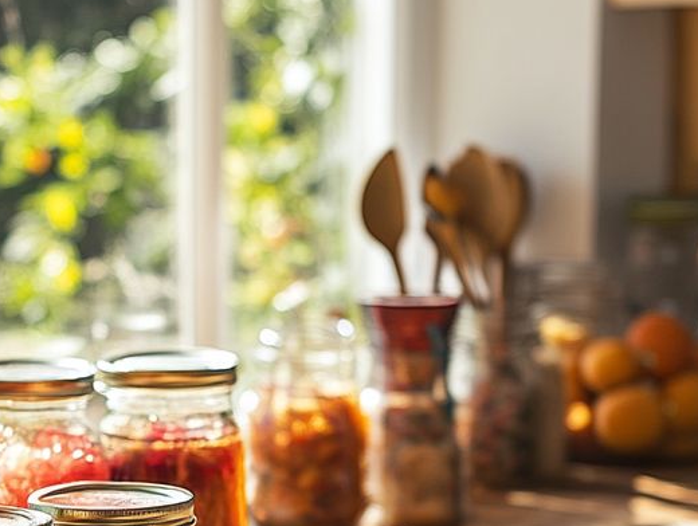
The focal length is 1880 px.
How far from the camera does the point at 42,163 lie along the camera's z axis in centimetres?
212

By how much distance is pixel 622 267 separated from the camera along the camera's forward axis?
235 cm

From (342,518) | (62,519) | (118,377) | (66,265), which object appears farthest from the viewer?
(66,265)

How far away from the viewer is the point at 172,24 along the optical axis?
220 centimetres

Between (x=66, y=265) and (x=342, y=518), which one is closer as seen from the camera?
(x=342, y=518)

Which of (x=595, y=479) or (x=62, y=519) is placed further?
(x=595, y=479)

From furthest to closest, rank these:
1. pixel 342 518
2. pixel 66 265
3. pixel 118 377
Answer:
pixel 66 265, pixel 342 518, pixel 118 377

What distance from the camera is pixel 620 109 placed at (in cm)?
233

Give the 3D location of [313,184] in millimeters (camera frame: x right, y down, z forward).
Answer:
(-45, -99, 2397)

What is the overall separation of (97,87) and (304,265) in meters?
0.38

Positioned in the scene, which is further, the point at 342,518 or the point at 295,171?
the point at 295,171

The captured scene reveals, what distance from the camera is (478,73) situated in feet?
7.93

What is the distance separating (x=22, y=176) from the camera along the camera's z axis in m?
2.10

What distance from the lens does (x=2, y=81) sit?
2054mm

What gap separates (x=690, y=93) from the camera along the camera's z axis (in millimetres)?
2394

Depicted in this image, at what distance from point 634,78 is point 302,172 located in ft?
1.40

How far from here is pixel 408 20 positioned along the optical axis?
2433 mm

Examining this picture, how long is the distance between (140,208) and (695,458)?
0.71m

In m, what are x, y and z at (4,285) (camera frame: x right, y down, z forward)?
(-0.38, 0.02, 2.07)

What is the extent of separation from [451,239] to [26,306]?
0.48 m

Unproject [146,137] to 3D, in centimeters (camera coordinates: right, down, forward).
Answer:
(-24, -15, 220)

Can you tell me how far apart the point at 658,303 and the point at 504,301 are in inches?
13.8

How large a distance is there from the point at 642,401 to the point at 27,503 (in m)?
0.98
